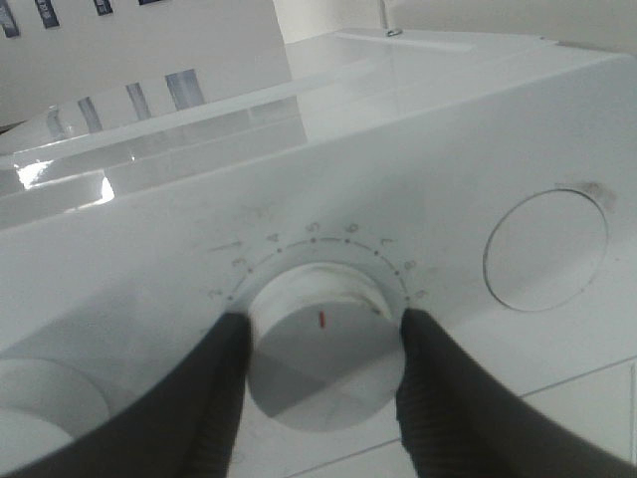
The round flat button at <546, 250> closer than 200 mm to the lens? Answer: yes
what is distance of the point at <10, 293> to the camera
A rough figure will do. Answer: about 109 mm
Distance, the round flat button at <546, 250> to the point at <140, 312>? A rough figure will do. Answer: about 104 mm
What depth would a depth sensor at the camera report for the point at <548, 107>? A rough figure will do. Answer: about 119 mm
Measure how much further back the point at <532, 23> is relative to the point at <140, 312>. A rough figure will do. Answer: about 69 mm
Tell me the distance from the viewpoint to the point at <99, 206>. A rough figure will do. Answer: about 107 mm
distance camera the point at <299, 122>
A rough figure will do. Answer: about 127 mm
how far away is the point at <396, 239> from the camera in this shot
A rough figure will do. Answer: about 122 mm
